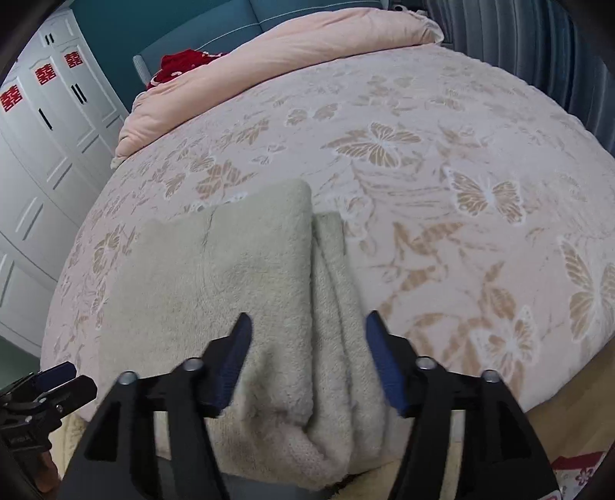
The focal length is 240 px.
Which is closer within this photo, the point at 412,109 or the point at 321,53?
the point at 412,109

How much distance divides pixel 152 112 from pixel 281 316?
1144mm

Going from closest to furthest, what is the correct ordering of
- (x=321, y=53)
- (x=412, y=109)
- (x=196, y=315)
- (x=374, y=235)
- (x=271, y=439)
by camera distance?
(x=271, y=439) → (x=196, y=315) → (x=374, y=235) → (x=412, y=109) → (x=321, y=53)

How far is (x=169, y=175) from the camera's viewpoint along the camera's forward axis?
19.12 inches

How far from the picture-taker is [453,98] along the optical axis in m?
0.372

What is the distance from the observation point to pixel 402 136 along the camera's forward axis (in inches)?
12.60

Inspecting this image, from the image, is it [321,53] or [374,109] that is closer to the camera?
[374,109]

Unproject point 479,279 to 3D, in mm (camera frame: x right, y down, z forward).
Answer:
(151, 19, 172)

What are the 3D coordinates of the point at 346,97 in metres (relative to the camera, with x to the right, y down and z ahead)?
(0.085, -0.372, 0.458)

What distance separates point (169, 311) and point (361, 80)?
705mm

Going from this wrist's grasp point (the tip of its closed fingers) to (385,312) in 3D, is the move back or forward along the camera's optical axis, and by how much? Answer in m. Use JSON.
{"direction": "forward", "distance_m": 0.056}

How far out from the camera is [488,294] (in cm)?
16.2

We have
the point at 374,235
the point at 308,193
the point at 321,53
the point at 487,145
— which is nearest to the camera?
the point at 308,193

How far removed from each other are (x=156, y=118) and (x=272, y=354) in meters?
1.114

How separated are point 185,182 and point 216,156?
8.6 cm

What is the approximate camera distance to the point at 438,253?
19.9cm

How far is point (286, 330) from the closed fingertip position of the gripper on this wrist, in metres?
0.016

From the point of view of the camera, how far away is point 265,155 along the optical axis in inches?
15.09

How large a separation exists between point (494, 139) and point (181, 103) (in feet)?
3.455

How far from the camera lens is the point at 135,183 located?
1.867 ft

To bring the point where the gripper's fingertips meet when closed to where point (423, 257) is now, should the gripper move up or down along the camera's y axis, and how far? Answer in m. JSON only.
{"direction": "up", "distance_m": 0.038}

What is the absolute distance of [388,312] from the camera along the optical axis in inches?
7.25

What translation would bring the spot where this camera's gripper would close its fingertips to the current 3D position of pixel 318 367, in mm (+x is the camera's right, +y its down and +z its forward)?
(4, 28, 2)

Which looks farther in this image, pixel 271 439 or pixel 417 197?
pixel 417 197

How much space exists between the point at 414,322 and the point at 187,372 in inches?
6.45

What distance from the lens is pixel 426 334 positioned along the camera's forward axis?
16.4cm

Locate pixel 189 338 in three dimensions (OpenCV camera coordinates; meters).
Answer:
(-0.086, 0.057, 0.149)
